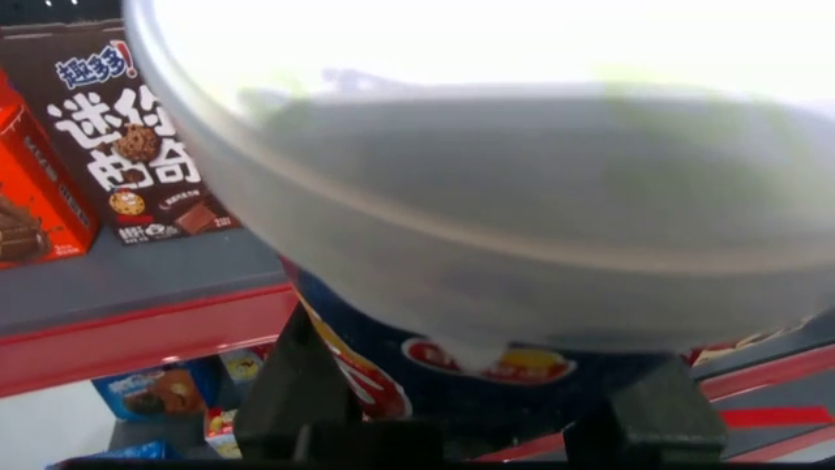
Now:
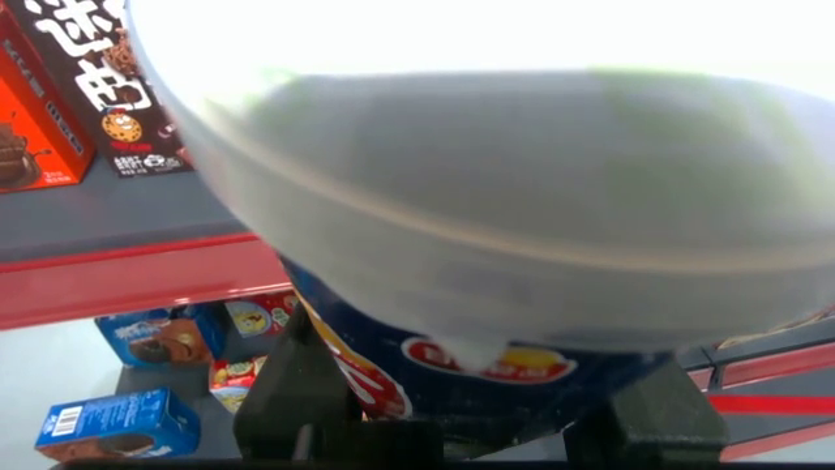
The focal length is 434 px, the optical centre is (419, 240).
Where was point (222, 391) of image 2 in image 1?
[217, 438]
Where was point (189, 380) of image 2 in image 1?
[184, 431]
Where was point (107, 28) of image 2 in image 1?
[117, 124]
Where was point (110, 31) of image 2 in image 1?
[119, 127]
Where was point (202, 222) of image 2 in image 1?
[200, 284]
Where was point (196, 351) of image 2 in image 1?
[190, 401]
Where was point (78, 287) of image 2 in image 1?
[87, 350]
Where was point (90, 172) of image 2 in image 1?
[95, 244]
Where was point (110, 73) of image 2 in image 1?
[118, 160]
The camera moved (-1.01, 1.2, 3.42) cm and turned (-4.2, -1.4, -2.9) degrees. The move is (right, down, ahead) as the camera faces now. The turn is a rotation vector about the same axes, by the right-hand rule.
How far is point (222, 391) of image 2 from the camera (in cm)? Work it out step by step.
In image 1: (217, 438)
Lens distortion: small
Without the rotation = (217, 438) rotated by (4.2, 1.4, 2.9) degrees = (227, 389)
Shift in x = 227 - 222 = 5 px, too small to triangulate
Estimated depth ≈ 53.2 cm
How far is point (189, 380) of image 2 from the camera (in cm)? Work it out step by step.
In image 1: (184, 431)
Lens distortion: small
Without the rotation = (184, 431) rotated by (4.2, 1.4, 2.9) degrees = (196, 381)
Shift in x = 196 - 189 = 7 px, too small to triangulate
Estimated depth ≈ 59.4 cm
